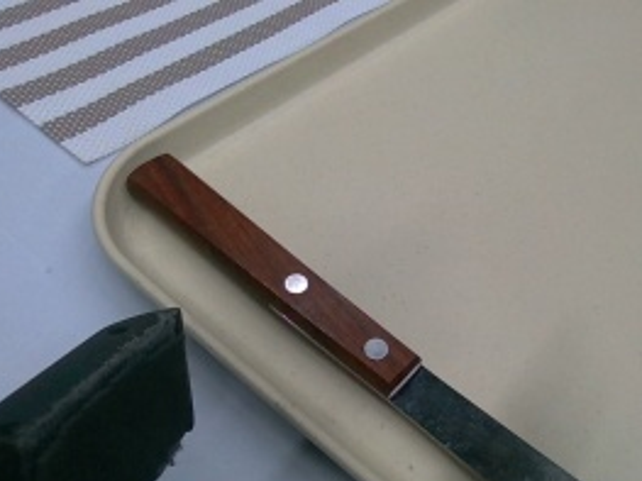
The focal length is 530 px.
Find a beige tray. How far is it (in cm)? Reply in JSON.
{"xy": [562, 174], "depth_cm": 19.2}
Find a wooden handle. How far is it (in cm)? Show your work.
Location: (286, 286)
Endpoints: (253, 294), (287, 252)
Size in pixels = sqrt((287 - 253)^2 + (294 - 252)^2) = 54 px
Real size ≈ 1.4 cm
Depth = focal length * real size / size in pixels = 530 * 1.4 / 54 = 13.7 cm
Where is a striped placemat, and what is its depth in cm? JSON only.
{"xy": [101, 67], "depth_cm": 19.4}
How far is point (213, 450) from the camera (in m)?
0.126
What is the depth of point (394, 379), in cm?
12.8
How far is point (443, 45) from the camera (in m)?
0.227
